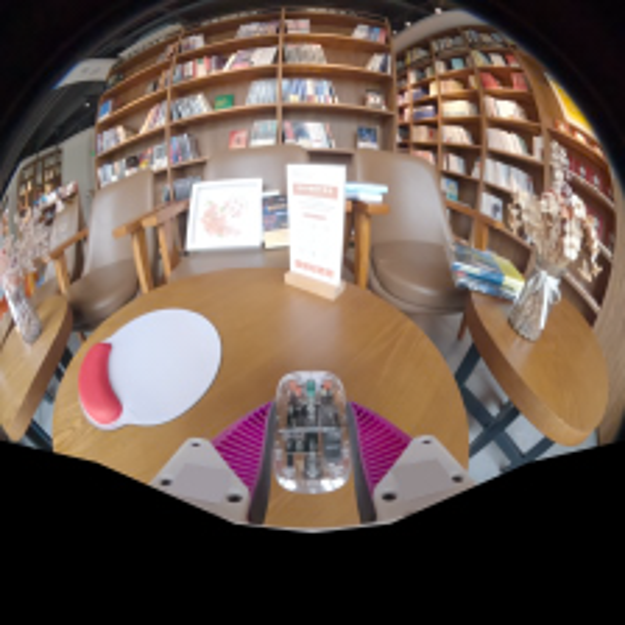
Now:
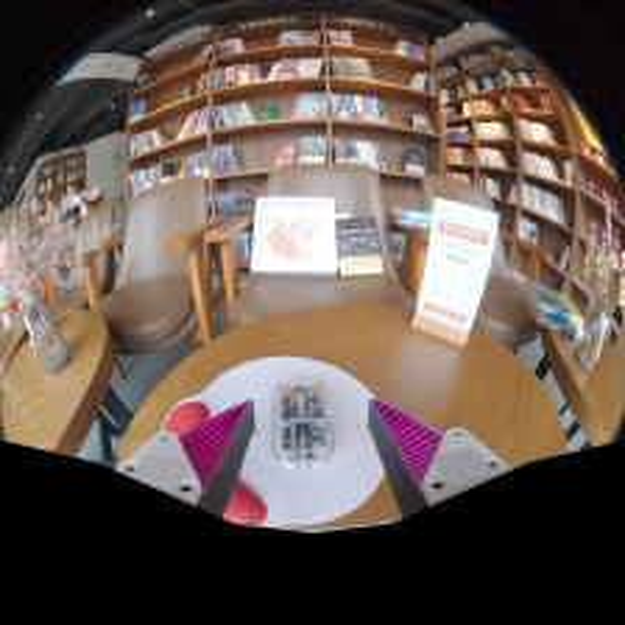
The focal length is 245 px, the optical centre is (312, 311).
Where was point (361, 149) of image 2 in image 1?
[310, 129]
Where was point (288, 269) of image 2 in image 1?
[219, 245]
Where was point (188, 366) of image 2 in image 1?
[109, 322]
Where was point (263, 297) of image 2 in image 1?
[191, 271]
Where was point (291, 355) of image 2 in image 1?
[174, 309]
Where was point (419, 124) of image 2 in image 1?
[374, 102]
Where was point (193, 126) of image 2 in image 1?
[154, 120]
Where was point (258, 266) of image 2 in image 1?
[193, 245]
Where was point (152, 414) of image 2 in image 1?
[82, 355]
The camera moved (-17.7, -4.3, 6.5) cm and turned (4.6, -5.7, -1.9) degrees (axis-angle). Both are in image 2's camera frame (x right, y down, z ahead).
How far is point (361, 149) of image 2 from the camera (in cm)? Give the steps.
Same point in image 1: (310, 129)
Lens distortion: too large to triangulate
Depth ≈ 147.3 cm
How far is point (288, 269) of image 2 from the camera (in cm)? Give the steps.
Same point in image 1: (219, 245)
Lens distortion: too large to triangulate
Depth ≈ 85.6 cm
